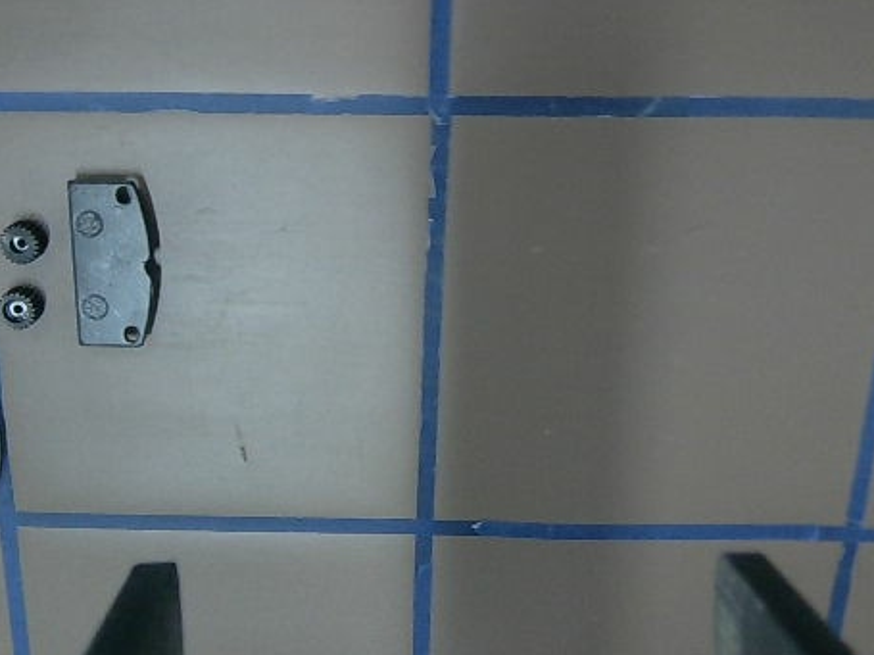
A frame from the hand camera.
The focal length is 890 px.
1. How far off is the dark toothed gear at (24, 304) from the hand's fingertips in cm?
36.8
